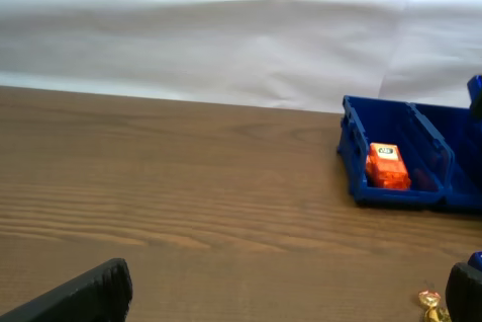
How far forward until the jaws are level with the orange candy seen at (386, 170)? Something like 27.9 centimetres.
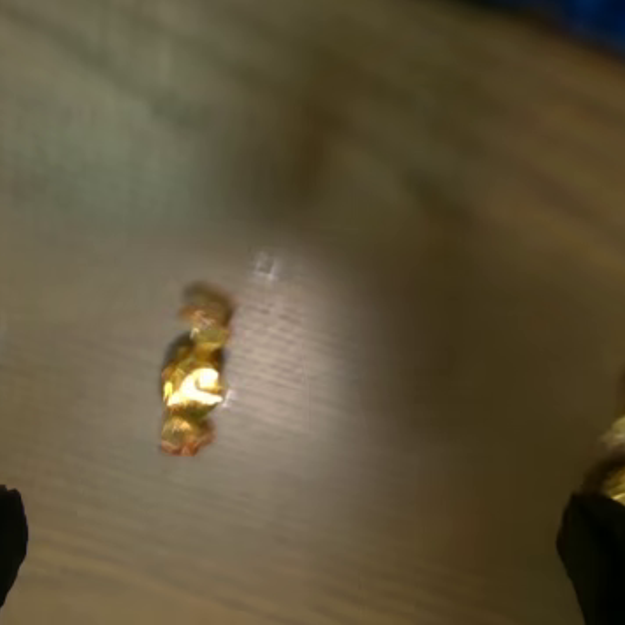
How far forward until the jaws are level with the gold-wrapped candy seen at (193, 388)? Something like 9.9 centimetres.
